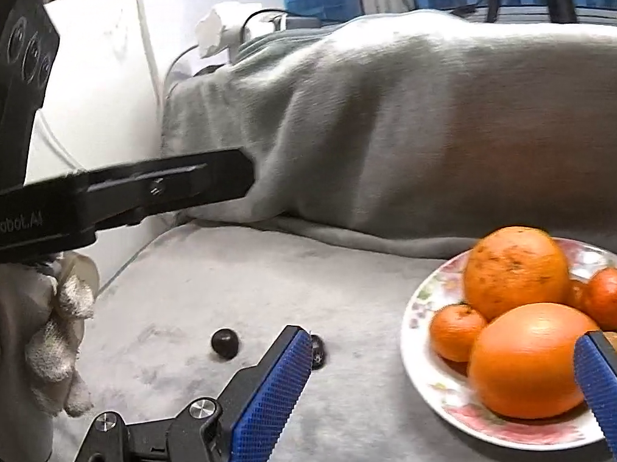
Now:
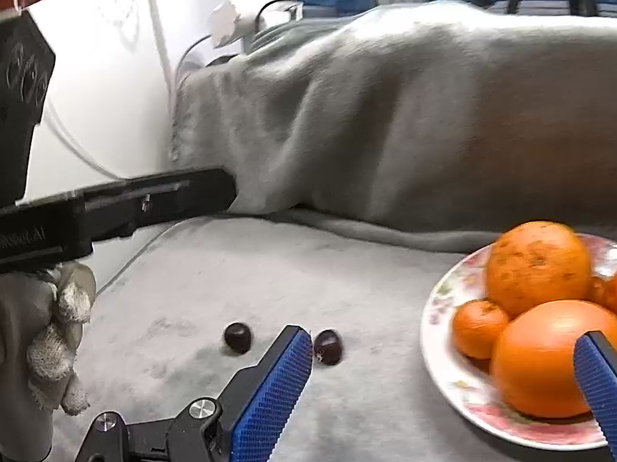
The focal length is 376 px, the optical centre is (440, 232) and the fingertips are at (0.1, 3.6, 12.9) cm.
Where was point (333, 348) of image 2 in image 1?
[317, 353]
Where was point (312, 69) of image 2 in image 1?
[295, 79]
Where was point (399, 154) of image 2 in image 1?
[380, 162]
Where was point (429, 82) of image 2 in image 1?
[407, 91]
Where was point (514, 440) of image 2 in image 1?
[492, 440]
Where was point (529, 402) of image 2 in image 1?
[505, 403]
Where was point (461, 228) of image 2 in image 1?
[440, 234]
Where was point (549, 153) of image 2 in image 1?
[524, 159]
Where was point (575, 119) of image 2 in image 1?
[551, 125]
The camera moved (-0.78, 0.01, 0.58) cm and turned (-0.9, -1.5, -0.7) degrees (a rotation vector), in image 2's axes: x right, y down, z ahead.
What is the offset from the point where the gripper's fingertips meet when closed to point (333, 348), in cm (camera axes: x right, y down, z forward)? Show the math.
Same point in image 1: (317, 353)
Lens distortion: too large to triangulate
Estimated depth ≈ 24.2 cm
Right of the camera ≈ -7.4 cm
Down from the camera ≈ 8.0 cm
Offset = (right, down, depth) - fingertips = (-7.4, 8.0, 24.2) - (0.1, 3.6, 12.9) = (-7.5, 4.4, 11.3) cm
Between the fingers? no
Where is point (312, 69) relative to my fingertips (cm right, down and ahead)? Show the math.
Same point in image 1: (295, 79)
Lens distortion: too large to triangulate
Estimated depth ≈ 29.4 cm
Right of the camera ≈ -11.2 cm
Down from the camera ≈ -14.3 cm
Offset = (right, down, depth) - fingertips = (-11.2, -14.3, 29.4) - (0.1, 3.6, 12.9) = (-11.3, -17.9, 16.5) cm
Between the fingers? no
